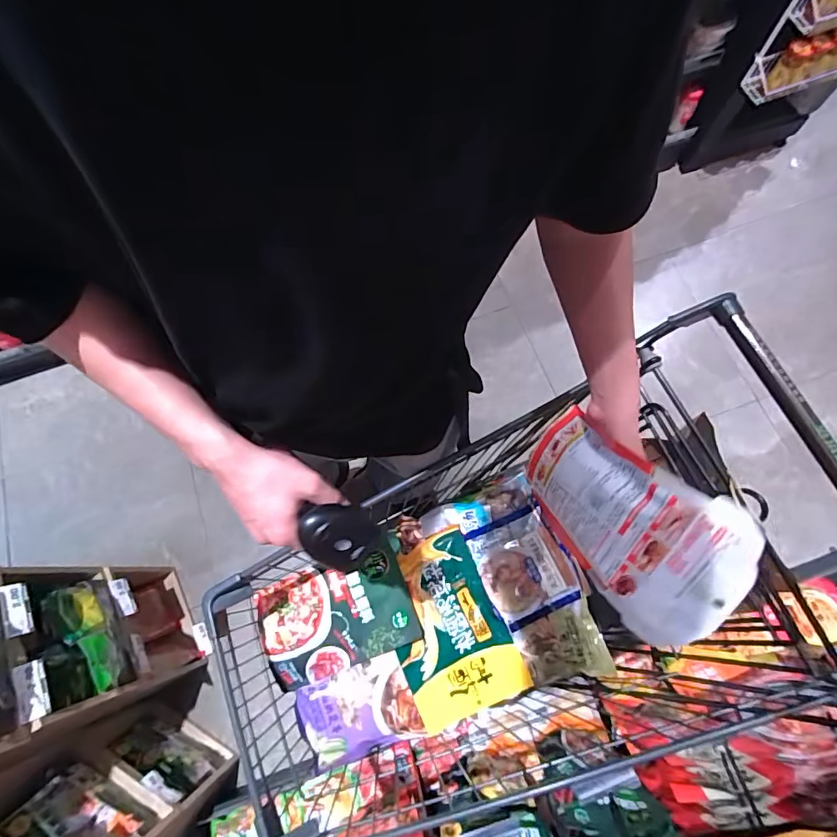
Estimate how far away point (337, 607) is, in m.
0.77
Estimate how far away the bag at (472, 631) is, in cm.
80.7
